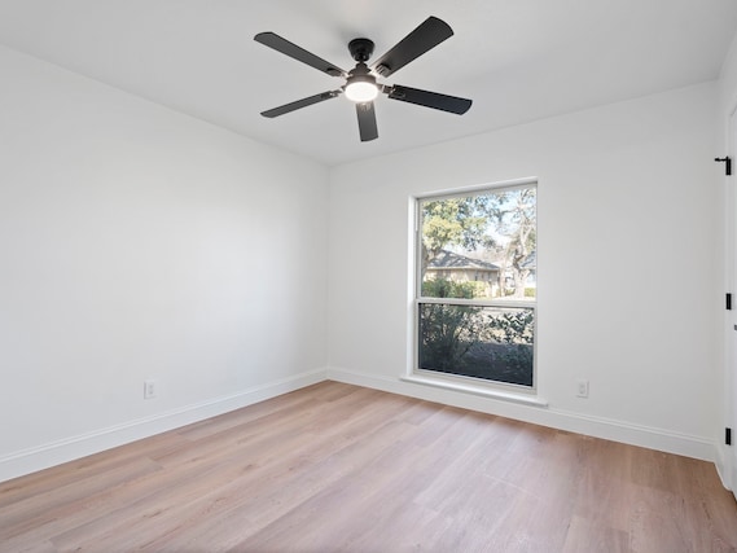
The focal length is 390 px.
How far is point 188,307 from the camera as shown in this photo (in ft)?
10.3

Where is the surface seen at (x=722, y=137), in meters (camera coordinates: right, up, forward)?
(2.17, 0.85, 2.42)

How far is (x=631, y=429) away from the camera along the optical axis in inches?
110

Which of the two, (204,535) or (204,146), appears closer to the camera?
(204,535)

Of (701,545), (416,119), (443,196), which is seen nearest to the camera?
(701,545)

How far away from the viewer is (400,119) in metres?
3.20

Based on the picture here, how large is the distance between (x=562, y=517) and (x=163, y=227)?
319 cm

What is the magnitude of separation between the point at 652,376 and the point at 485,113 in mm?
2292

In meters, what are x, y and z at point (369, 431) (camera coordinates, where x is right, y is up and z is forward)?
(0.01, -1.20, 2.99)

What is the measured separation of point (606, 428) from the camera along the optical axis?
2.89 meters

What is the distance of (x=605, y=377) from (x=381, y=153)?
288 centimetres

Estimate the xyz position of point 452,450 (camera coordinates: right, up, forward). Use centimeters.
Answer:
(58, -121, 269)

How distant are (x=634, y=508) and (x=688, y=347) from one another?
4.03ft

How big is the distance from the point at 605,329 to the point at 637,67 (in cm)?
177

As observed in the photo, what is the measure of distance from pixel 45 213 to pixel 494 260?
3408mm

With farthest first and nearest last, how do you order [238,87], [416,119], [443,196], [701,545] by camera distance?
1. [443,196]
2. [416,119]
3. [238,87]
4. [701,545]

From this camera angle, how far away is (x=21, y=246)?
7.42 feet

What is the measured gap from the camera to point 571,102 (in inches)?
114

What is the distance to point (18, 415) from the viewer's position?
2.24 metres

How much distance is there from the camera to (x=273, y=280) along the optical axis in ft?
12.8

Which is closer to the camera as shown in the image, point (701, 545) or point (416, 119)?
point (701, 545)

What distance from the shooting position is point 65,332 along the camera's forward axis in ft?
8.00

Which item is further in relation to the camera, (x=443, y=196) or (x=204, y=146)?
(x=443, y=196)
